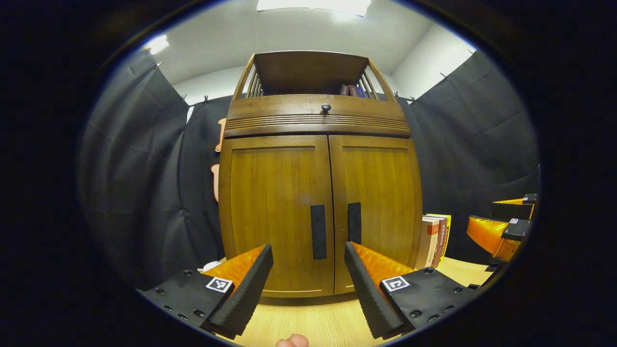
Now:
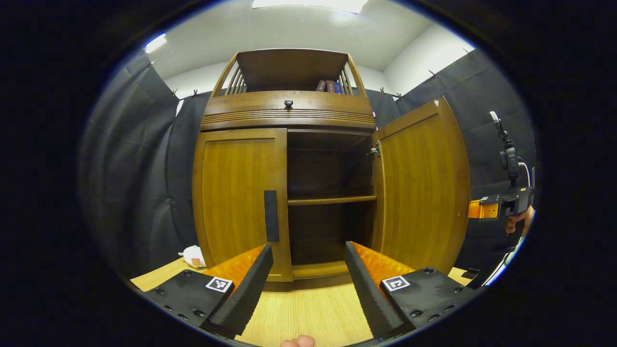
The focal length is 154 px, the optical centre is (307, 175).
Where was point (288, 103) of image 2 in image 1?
[325, 108]
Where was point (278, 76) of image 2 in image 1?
[297, 81]
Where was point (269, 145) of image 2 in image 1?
[308, 154]
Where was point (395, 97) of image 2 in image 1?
[409, 101]
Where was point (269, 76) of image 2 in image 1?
[287, 81]
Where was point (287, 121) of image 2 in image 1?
[326, 128]
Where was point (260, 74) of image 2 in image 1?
[279, 78]
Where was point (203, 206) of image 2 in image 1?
[233, 223]
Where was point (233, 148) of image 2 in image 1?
[267, 157]
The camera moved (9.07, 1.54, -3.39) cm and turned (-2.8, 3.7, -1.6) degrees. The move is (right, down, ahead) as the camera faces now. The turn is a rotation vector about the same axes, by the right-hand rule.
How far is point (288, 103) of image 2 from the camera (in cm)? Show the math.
Same point in image 1: (325, 108)
Lens distortion: too large to triangulate
Estimated depth ≈ 42.4 cm
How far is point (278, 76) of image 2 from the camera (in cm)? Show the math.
Same point in image 1: (297, 81)
Lens distortion: too large to triangulate
Estimated depth ≈ 77.7 cm
